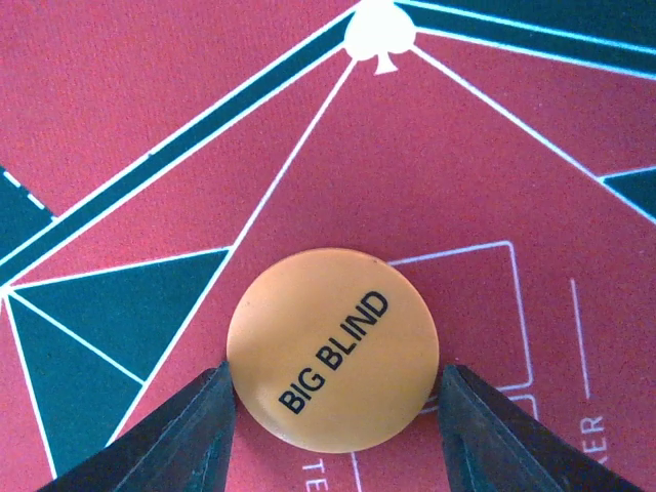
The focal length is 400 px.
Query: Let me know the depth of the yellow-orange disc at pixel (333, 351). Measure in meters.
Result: 0.090
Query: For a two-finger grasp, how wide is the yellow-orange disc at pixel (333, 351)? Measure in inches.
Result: 1.9
